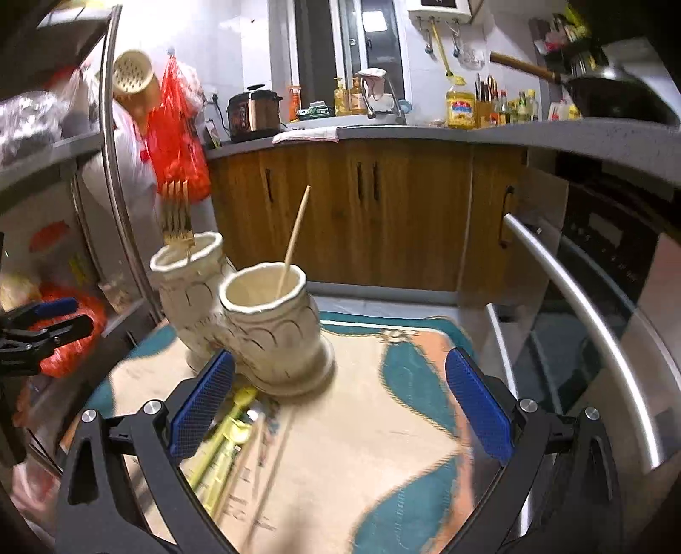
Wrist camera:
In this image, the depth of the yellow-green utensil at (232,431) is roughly 0.206 meters.
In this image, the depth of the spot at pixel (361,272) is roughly 1.200 meters.
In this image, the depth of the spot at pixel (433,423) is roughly 0.207 meters.
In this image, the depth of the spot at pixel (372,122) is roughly 1.279 meters.
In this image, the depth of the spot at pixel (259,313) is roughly 0.196 meters.
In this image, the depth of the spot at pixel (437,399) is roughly 0.231 meters.
